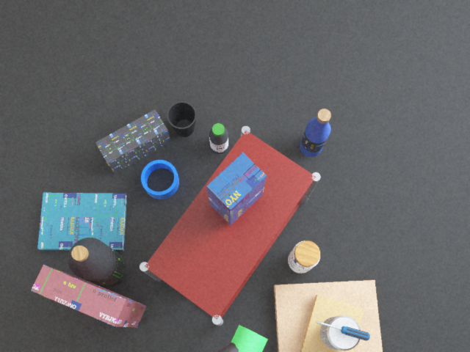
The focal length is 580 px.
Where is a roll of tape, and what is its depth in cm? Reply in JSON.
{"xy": [152, 168], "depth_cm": 150.3}
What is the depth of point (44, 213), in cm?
147.3
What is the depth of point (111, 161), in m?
1.431
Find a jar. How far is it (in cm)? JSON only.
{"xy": [304, 257], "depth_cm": 133.1}
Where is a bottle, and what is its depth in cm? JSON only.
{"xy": [97, 262], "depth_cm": 120.3}
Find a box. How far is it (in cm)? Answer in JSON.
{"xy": [88, 298], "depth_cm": 115.7}
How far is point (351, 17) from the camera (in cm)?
164.8
